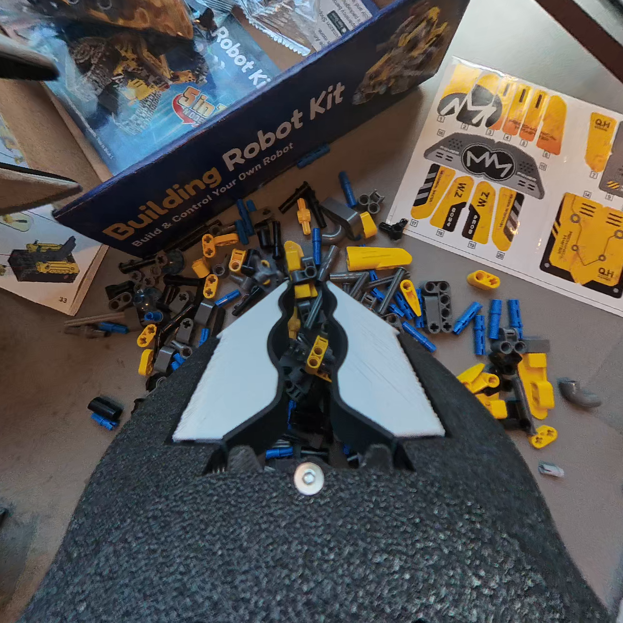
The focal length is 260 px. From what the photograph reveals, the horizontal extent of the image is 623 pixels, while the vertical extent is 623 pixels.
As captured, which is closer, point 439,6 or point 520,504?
point 520,504

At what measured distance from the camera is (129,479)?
55 millimetres

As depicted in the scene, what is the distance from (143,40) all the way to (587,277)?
324 millimetres

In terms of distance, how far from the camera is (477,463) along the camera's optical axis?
5.8 cm

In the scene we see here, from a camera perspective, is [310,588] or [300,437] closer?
[310,588]

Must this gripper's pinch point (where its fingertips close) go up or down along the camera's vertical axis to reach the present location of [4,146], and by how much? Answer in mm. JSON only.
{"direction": "up", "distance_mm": 94}

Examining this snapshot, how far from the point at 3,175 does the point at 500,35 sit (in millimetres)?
288

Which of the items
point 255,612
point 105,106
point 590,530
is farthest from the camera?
point 105,106

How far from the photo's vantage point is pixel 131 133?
0.548ft

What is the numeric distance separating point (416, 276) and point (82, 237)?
217 mm

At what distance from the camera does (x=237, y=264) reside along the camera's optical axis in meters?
0.164

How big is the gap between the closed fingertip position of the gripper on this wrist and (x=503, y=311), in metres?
0.120

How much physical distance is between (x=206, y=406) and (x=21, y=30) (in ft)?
0.916

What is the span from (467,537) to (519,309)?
0.161 m

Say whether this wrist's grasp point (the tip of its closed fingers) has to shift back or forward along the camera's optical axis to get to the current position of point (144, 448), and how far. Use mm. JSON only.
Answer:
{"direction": "back", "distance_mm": 92}

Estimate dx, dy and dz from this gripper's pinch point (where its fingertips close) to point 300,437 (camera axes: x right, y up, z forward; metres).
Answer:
(-0.006, -0.088, 0.000)

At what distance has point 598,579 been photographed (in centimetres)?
14.5

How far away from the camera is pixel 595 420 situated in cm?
15.4

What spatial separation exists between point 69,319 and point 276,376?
0.553 ft

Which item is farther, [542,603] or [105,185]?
[105,185]

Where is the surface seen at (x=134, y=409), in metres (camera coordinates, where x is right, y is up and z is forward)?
(-0.103, -0.057, 0.152)

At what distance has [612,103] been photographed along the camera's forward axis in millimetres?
173

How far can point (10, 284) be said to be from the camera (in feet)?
0.546

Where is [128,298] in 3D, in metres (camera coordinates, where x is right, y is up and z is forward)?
(-0.115, 0.008, 0.164)

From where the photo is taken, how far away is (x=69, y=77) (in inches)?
6.68

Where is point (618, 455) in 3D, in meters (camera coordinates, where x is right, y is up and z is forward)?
(0.179, -0.084, 0.152)

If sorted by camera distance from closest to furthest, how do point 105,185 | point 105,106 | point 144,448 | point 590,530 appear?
point 144,448
point 105,185
point 590,530
point 105,106
